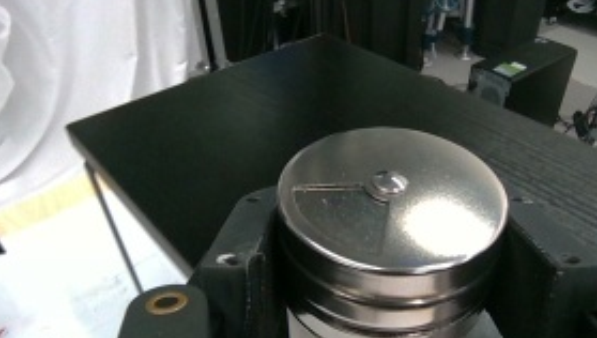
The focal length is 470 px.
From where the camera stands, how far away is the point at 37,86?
1.618 m

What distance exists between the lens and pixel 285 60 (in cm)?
33.6

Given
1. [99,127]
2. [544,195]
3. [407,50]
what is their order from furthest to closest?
[407,50] → [99,127] → [544,195]

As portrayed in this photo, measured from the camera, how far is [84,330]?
1.388ft

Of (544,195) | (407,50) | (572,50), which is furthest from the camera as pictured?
(407,50)

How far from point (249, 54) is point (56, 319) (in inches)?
69.90

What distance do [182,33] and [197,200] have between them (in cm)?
171.5

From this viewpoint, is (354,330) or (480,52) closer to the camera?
(354,330)

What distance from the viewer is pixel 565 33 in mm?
2590

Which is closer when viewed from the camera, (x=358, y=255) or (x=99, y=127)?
(x=358, y=255)

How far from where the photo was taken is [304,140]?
25.3 centimetres

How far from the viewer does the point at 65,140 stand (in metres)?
1.713

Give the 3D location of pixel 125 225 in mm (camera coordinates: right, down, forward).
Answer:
(-191, 64, 531)

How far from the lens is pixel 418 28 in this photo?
208.2cm

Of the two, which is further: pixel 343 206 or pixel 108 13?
pixel 108 13

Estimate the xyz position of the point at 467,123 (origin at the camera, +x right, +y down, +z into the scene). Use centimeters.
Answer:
(9.7, -2.6, 26.0)

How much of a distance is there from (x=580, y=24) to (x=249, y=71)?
291.4 cm

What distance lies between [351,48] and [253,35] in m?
1.792

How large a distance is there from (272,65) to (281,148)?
0.105 meters

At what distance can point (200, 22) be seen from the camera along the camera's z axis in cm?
193.5

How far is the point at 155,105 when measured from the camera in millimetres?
293

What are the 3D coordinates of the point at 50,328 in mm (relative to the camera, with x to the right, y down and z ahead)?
(-222, 144, 428)

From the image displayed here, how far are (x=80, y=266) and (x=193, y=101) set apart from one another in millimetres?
286
